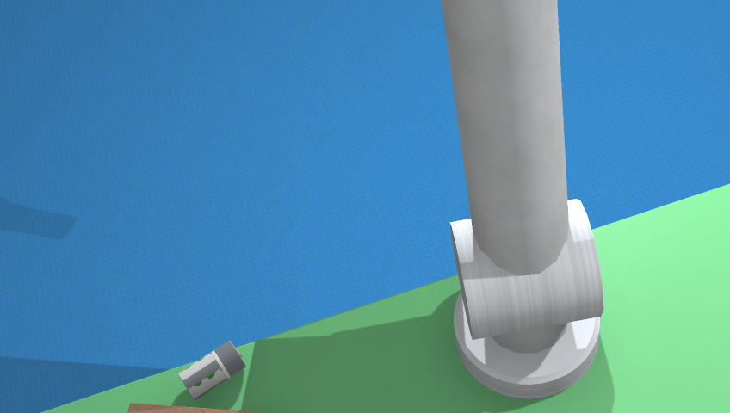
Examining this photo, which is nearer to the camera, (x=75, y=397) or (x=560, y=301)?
(x=560, y=301)

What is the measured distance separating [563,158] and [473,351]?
20.4 cm

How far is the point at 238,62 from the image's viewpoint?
77.47 inches

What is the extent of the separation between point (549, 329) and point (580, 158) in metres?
0.967

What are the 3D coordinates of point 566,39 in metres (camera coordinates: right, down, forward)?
(0.349, -0.289, 1.893)

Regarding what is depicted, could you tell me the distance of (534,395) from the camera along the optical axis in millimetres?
856

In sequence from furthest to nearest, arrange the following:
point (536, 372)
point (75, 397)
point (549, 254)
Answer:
1. point (75, 397)
2. point (536, 372)
3. point (549, 254)

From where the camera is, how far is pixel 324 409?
34.78 inches

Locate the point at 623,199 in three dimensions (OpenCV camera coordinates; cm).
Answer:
(40.1, -1.1, 170.0)

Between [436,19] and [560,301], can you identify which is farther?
[436,19]

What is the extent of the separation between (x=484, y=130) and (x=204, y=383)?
34.8 cm

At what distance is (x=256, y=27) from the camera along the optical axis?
6.593 ft

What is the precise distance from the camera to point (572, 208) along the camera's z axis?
785 millimetres

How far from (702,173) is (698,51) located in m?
0.251

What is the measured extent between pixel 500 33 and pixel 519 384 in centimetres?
32.1

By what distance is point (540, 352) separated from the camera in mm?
848

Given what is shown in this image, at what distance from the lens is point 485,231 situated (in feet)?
2.460

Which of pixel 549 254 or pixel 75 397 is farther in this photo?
pixel 75 397

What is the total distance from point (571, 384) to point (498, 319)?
12.3 cm

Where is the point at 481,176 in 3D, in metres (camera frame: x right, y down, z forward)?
(0.076, -0.019, 0.712)

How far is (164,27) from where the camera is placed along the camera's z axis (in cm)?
204.1

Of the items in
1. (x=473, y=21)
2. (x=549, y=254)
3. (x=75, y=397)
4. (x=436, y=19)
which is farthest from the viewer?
(x=436, y=19)

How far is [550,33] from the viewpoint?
64.3 centimetres
